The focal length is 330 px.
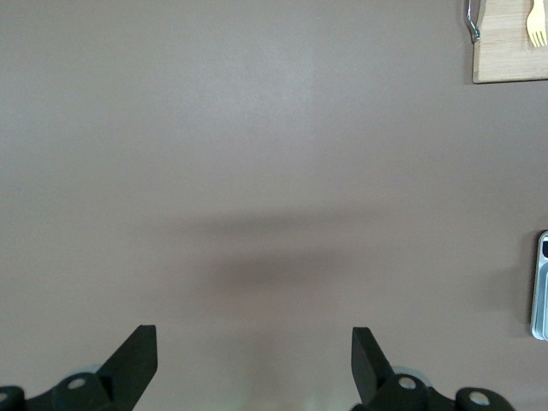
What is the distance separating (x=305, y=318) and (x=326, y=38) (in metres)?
0.471

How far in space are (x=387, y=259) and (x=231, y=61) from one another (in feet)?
1.366

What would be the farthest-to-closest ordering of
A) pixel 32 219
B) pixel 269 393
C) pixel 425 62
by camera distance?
pixel 269 393, pixel 32 219, pixel 425 62

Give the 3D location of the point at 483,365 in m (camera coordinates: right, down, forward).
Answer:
(0.391, 0.295, 0.623)

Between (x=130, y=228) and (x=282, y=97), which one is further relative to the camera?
(x=130, y=228)

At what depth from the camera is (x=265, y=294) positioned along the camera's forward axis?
1.941 feet

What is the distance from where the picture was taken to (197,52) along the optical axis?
20.02 inches

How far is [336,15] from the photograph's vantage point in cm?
49.8

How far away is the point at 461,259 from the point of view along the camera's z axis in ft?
1.899

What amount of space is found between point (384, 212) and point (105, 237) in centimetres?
47.9

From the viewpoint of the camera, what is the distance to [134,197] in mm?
555

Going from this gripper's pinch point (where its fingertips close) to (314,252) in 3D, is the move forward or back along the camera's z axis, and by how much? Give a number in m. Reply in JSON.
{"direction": "forward", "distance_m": 0.411}

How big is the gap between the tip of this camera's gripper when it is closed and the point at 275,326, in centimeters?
46.6

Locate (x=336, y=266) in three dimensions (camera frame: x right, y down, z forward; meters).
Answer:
(0.104, 0.100, 0.580)

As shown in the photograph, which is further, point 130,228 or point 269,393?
point 269,393

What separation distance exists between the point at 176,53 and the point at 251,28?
0.396 ft

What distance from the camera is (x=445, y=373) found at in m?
0.626

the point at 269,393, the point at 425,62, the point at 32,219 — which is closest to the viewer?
the point at 425,62

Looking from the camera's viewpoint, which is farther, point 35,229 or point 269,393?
point 269,393

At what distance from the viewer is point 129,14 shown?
49.7 cm

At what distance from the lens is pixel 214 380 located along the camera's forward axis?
0.629m

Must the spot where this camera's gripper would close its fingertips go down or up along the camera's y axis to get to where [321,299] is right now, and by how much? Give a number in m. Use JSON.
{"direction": "down", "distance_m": 0.099}

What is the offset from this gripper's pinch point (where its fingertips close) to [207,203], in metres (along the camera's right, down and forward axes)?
(-0.105, -0.072, 0.393)

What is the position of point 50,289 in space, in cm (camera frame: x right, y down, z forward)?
(-40.4, 14.4, 58.9)

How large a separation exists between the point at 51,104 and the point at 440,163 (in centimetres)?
63.6

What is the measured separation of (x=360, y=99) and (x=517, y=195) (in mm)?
314

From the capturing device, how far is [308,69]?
1.687 feet
